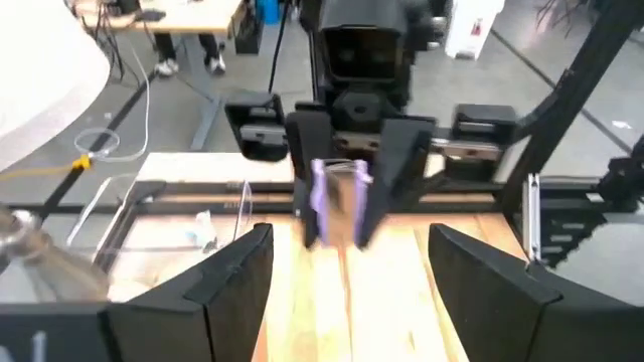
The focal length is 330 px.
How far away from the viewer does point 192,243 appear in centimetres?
57.1

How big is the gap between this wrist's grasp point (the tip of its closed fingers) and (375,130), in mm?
119

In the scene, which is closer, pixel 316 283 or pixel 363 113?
pixel 363 113

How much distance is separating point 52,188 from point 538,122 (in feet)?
7.401

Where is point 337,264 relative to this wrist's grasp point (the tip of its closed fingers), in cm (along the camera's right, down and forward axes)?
(1.2, 11.9, 44.6)

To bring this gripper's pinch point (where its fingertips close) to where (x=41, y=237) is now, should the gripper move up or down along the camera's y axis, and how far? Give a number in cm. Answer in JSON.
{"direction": "down", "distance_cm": 3.1}

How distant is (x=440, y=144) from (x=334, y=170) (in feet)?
0.291

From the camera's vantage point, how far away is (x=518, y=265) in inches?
2.94

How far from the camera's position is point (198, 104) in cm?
252.0

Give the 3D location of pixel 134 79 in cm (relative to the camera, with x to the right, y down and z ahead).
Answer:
(-160.0, -87.7, 271.4)

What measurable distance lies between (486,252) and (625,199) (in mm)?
797

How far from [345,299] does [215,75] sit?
267.9 cm

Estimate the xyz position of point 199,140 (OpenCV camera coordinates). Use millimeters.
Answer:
(-826, -291, 2147)

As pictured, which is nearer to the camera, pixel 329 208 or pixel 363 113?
pixel 329 208

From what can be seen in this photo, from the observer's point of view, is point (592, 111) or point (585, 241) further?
point (592, 111)

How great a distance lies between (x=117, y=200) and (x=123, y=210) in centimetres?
2.3

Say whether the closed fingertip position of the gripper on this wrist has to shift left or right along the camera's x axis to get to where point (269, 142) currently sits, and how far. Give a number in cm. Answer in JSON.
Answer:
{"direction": "left", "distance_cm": 5.1}

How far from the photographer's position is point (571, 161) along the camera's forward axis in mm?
2141

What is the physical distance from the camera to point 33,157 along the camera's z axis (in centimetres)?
197.7

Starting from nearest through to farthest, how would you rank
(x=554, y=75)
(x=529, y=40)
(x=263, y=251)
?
(x=263, y=251)
(x=554, y=75)
(x=529, y=40)

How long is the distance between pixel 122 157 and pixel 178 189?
5.535ft

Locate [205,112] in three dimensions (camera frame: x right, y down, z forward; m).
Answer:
(-0.879, -0.533, 2.401)

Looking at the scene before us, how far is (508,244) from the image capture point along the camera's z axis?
23.60 inches

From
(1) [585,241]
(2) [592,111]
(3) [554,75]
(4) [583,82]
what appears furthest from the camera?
(3) [554,75]

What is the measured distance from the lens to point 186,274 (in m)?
0.070

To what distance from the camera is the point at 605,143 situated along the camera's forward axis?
7.598ft

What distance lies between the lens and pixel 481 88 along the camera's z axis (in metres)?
2.924
